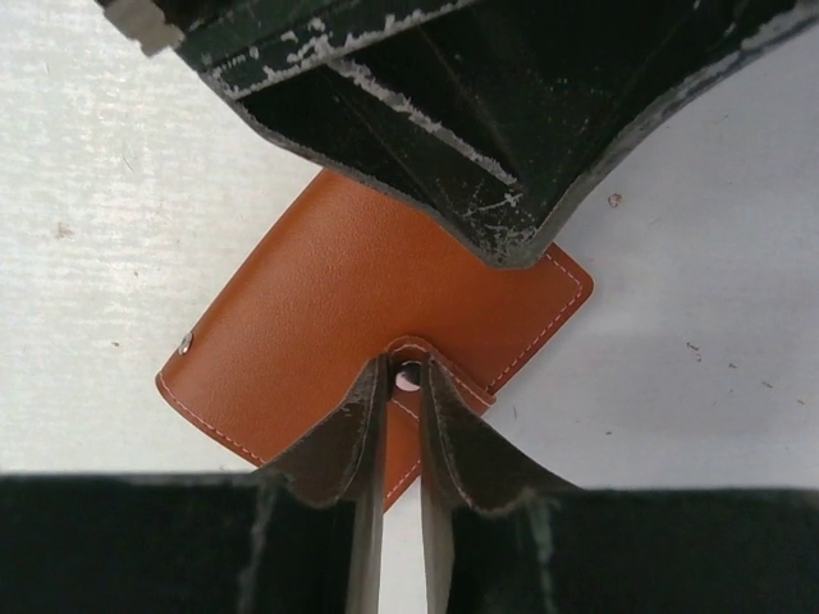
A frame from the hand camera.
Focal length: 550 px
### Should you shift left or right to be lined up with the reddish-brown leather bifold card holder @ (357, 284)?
I'm going with left.

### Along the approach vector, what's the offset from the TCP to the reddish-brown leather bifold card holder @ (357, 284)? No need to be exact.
Looks like 2 centimeters.

